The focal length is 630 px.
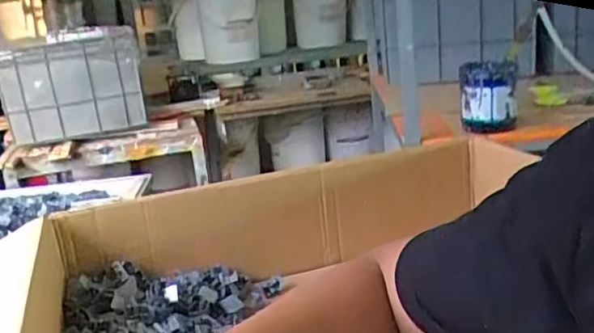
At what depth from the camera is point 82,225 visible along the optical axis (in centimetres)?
86.8

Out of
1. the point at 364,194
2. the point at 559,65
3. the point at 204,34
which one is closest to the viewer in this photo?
the point at 364,194

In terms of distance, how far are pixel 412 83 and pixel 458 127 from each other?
168 mm

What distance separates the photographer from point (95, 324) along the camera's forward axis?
0.74 m

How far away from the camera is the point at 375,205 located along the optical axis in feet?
3.39

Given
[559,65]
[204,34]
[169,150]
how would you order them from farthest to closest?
[204,34], [169,150], [559,65]

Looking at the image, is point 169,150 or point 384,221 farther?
point 169,150

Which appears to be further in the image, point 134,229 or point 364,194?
point 364,194

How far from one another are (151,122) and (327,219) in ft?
4.45

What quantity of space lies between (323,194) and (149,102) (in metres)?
1.44

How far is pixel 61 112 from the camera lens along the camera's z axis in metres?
2.15

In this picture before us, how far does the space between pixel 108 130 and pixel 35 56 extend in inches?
13.33

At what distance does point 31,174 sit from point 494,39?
61.68 inches

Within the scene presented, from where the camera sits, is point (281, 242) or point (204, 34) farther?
point (204, 34)

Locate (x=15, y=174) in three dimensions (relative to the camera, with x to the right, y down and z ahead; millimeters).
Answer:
(-916, 28, 2068)

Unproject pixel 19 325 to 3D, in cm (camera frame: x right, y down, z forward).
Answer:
(-42.2, 24.2, 96.5)

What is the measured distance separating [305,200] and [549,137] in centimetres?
61.8

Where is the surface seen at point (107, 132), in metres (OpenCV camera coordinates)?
(-0.655, -0.116, 2.191)

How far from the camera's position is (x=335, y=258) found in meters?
1.06

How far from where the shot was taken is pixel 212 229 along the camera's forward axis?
948 mm

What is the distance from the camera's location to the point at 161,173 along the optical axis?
2279mm

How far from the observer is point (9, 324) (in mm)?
961

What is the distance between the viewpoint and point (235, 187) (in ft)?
3.03
